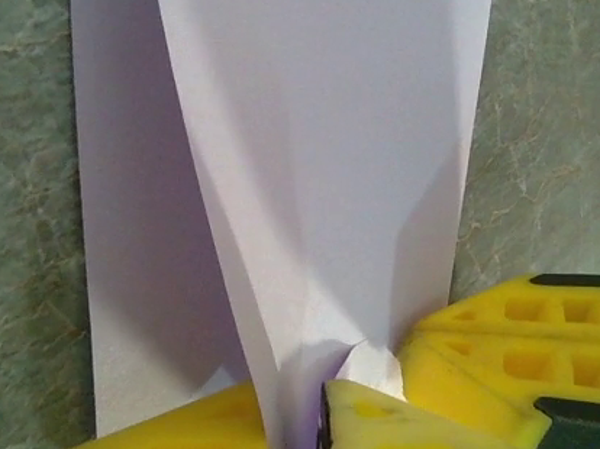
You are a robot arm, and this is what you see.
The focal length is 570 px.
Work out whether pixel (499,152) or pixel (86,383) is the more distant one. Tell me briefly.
My answer is pixel (499,152).
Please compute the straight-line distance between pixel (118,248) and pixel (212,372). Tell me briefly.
It comes to 32 mm.
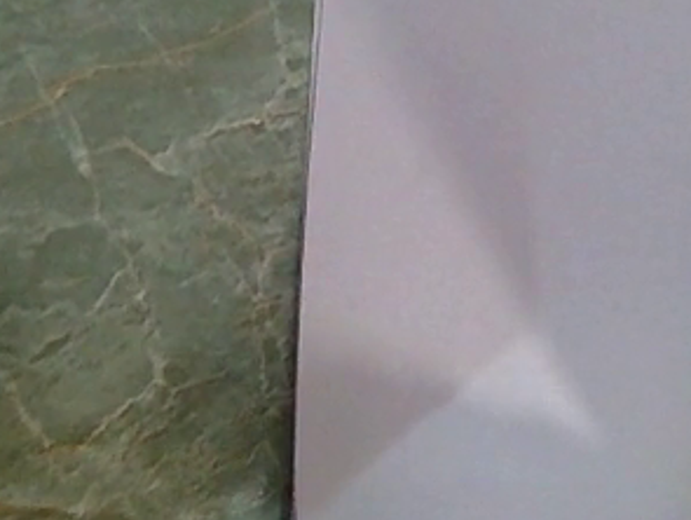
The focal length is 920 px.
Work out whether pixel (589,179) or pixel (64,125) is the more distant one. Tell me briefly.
My answer is pixel (589,179).
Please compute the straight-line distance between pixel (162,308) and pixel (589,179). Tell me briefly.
It comes to 60 mm.
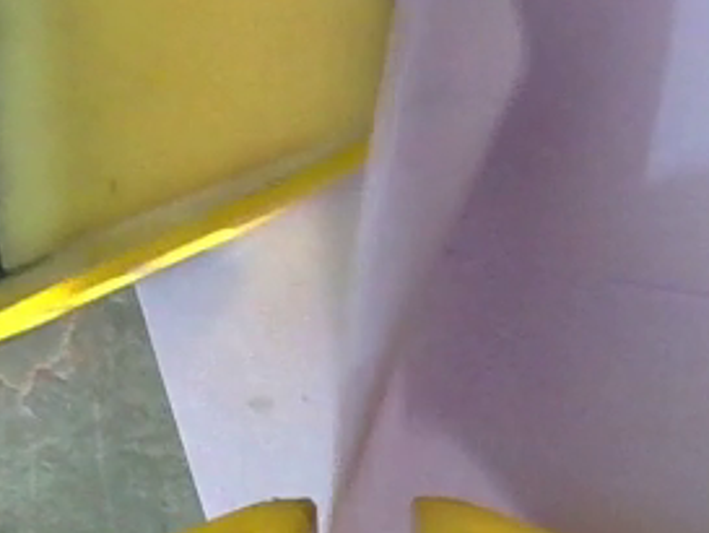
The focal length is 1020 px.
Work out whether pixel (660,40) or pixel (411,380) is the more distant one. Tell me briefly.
My answer is pixel (411,380).
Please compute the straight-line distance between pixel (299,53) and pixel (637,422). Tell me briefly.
It comes to 45 mm.
